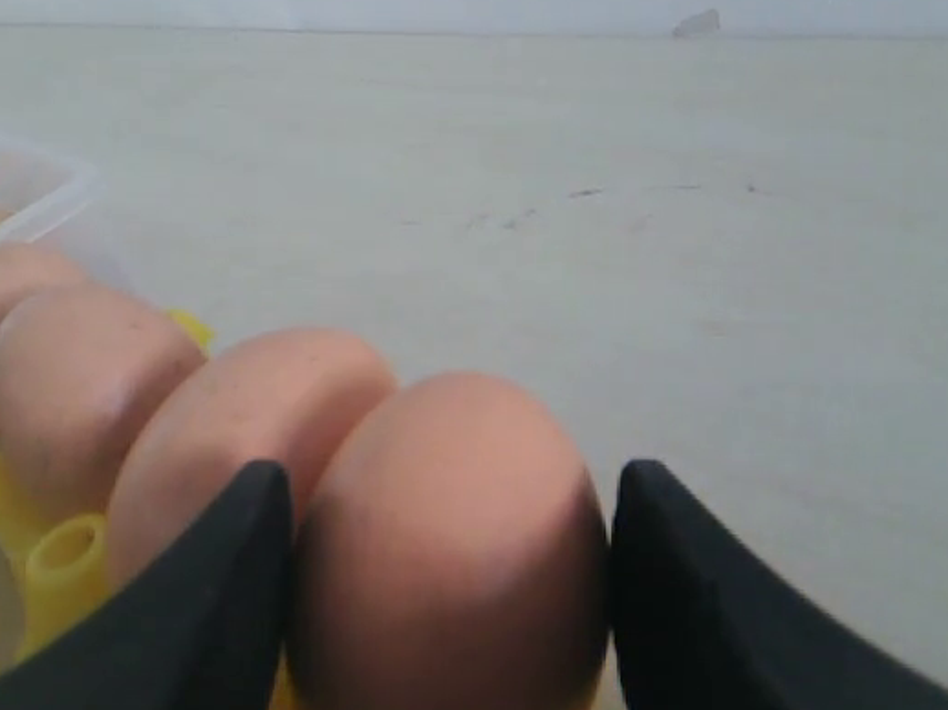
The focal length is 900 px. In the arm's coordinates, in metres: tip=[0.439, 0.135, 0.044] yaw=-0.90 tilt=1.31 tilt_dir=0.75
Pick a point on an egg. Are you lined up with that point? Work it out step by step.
Egg: at (449, 634)
Spot straight below the gripper: (455, 525)
Offset right in the picture: about 0.003 m
Offset up in the picture: about -0.024 m
Picture right, in the arm's axes = (cos(yaw), sin(yaw)) = (cos(-0.90), sin(-0.90)) = (0.622, -0.783)
Picture up, in the arm's axes = (-sin(yaw), cos(yaw)) = (0.783, 0.622)
Move = offset right * picture right + offset up * picture up = 0.003 * (0.622, -0.783) + (-0.024) * (0.783, 0.622) = (-0.017, -0.017) m
Goal = tip + move = (0.439, 0.135) + (-0.017, -0.017) = (0.422, 0.118) m
Distance to move = sqrt((-0.017)^2 + (-0.017)^2) = 0.024 m
Lined up (within 0.02 m)? 0.024 >= 0.02, so no
